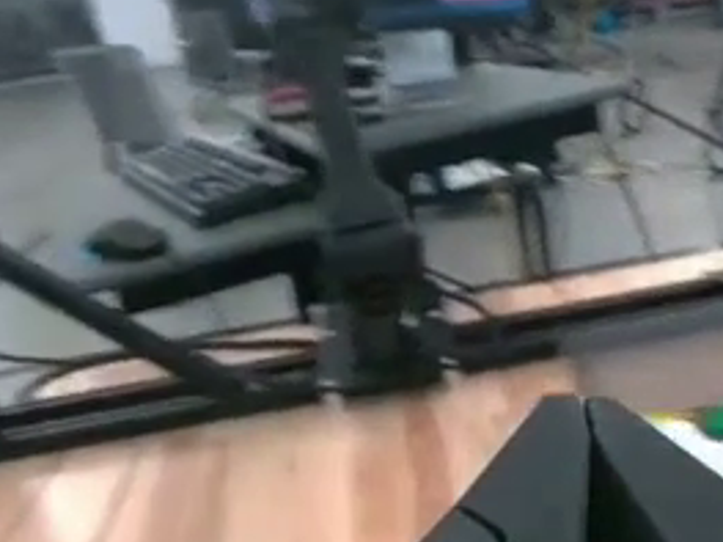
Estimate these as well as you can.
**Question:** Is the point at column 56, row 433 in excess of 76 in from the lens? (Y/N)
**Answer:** N

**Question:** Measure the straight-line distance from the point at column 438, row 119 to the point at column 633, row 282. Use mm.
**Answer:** ~396 mm

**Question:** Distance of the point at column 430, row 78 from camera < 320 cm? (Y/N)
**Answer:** Y

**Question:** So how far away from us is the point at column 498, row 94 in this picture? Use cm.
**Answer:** ~125 cm

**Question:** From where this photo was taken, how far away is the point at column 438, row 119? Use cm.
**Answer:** ~117 cm

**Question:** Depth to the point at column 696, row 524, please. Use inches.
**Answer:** ~3 in

